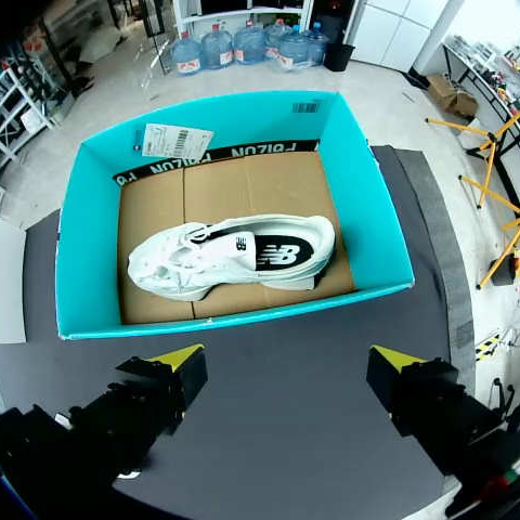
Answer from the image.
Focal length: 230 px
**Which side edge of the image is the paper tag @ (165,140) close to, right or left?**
Left.

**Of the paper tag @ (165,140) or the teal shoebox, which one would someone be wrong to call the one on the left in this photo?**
The teal shoebox.

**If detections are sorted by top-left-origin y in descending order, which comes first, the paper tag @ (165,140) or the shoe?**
The shoe.

